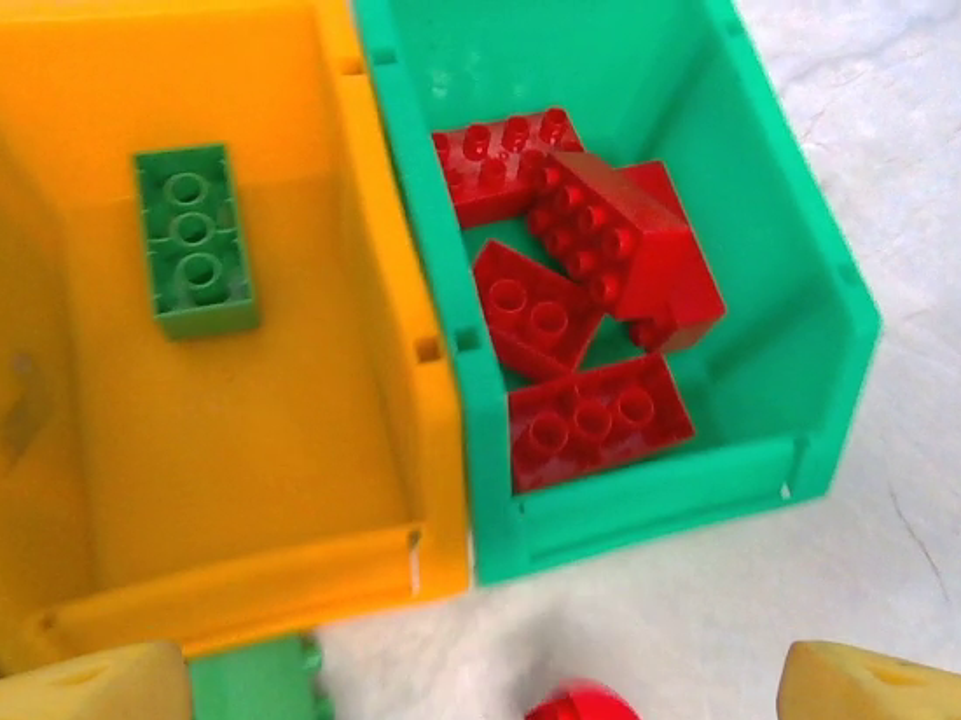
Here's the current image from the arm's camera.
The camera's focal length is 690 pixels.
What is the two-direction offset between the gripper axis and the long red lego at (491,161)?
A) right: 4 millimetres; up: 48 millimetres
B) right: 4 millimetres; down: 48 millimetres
A) right: 4 millimetres; up: 48 millimetres

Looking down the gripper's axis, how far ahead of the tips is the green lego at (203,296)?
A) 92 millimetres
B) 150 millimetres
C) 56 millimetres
B) 150 millimetres

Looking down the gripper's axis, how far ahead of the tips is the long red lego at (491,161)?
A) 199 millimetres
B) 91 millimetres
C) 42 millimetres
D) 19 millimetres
A) 199 millimetres

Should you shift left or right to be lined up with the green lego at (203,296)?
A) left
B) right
A) left

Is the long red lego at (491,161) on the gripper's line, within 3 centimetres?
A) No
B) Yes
A) No

